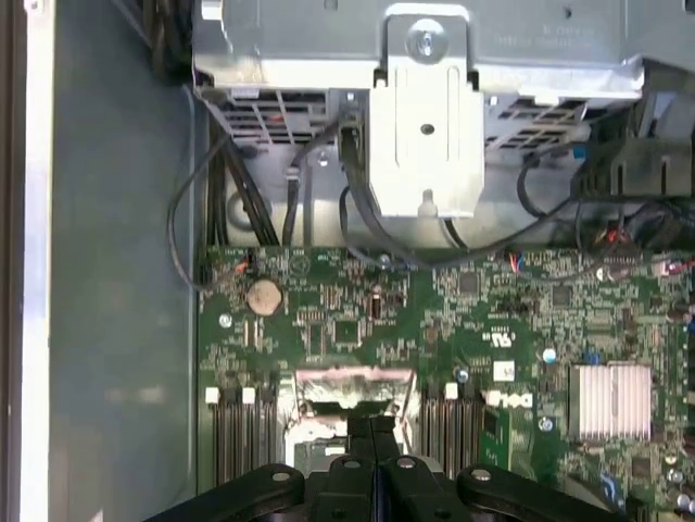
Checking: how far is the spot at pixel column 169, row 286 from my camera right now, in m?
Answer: 0.219 metres
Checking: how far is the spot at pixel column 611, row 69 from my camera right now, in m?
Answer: 0.183 metres
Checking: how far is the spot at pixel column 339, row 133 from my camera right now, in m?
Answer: 0.200 metres
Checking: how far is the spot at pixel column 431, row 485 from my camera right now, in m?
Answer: 0.100 metres
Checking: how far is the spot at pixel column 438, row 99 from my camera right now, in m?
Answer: 0.179 metres
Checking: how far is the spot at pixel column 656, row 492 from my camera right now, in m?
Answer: 0.265 metres
